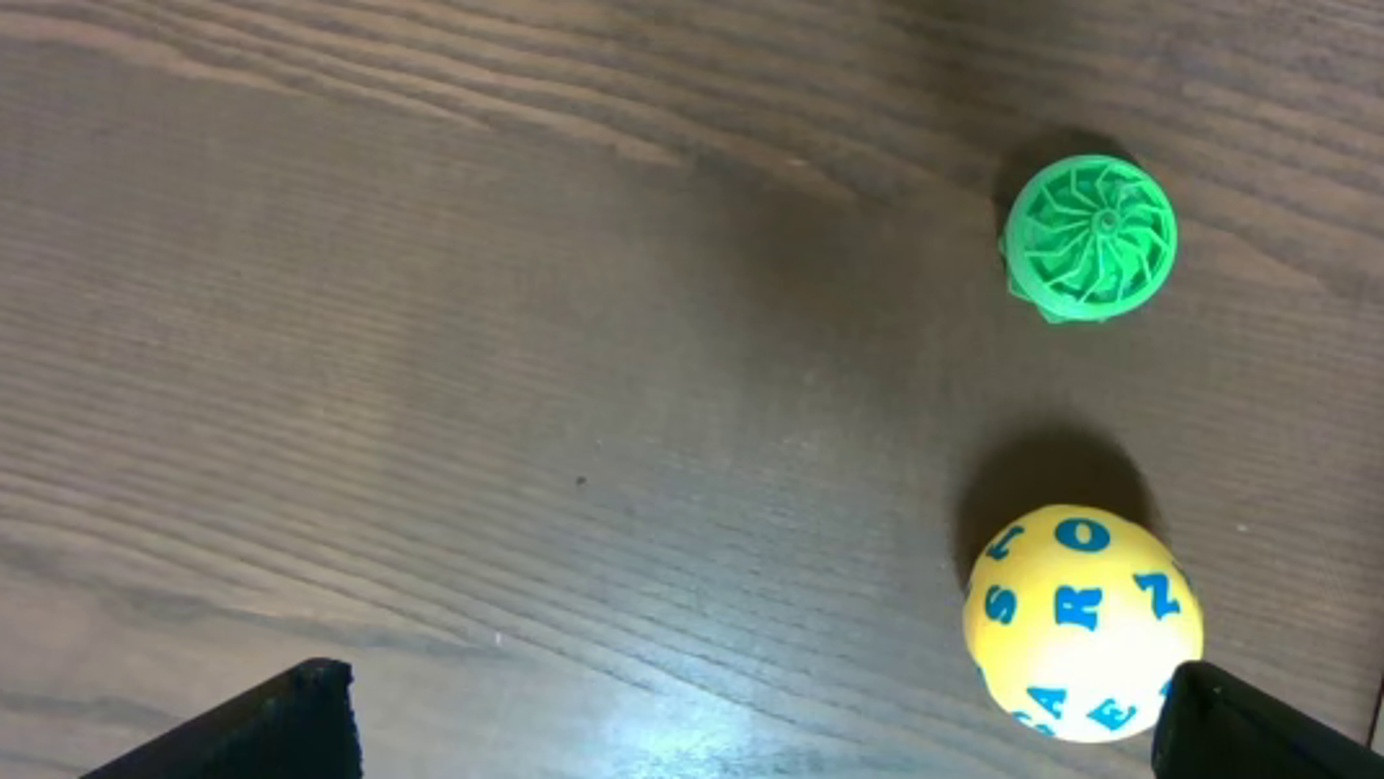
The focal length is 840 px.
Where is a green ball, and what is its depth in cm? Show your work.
Location: (1092, 234)
Edge pixels: (1002, 238), (1178, 238)
Span in the image = 1178 - 1002 = 176 px
True span ≈ 5.3 cm
Distance = focal length * true span / span in the image = 840 * 5.3 / 176 = 25.3 cm
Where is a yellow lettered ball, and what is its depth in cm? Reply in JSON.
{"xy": [1080, 622], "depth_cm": 21.8}
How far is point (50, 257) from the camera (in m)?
0.316
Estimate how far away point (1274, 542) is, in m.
0.275
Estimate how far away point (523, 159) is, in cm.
30.4
